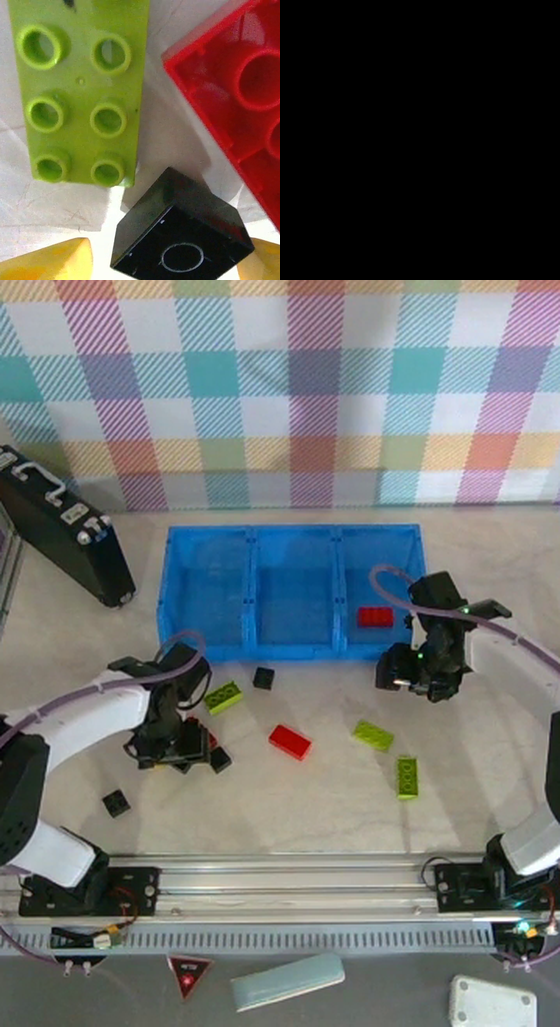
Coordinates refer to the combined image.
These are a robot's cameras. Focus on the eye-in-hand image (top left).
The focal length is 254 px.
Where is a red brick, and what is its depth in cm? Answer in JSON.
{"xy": [275, 109], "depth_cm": 6.0}
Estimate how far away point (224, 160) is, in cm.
8.8
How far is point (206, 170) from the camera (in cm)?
9.0
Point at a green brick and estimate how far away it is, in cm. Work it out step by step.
Location: (78, 90)
Opposite edges: (21, 93), (141, 93)
Span in the image = 141 − 21 = 120 px
Actual span ≈ 3.1 cm
Distance = focal length × actual span / span in the image = 254 × 3.1 / 120 = 6.6 cm
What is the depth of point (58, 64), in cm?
6.0
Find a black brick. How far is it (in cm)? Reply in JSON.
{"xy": [182, 242], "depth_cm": 7.7}
